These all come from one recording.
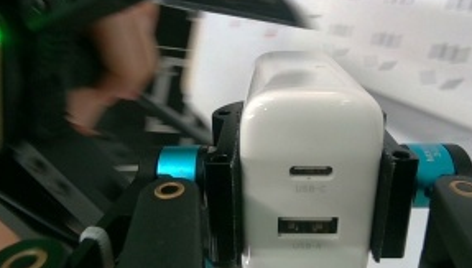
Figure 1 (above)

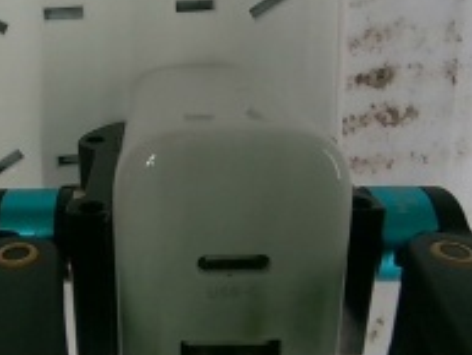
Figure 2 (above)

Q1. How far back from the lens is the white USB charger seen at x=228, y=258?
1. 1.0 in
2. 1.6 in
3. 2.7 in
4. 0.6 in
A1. 3. 2.7 in

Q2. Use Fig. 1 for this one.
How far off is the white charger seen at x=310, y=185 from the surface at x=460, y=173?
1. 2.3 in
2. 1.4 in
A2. 2. 1.4 in

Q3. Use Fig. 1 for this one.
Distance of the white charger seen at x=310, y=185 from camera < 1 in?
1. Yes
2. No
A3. 2. No

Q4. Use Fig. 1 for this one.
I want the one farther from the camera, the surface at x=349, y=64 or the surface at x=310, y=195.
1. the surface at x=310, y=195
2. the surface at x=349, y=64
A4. 2. the surface at x=349, y=64

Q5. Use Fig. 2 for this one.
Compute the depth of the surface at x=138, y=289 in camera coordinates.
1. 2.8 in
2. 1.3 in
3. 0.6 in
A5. 1. 2.8 in

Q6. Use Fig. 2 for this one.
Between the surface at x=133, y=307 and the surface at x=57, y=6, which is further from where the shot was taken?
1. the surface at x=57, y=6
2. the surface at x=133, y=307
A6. 1. the surface at x=57, y=6

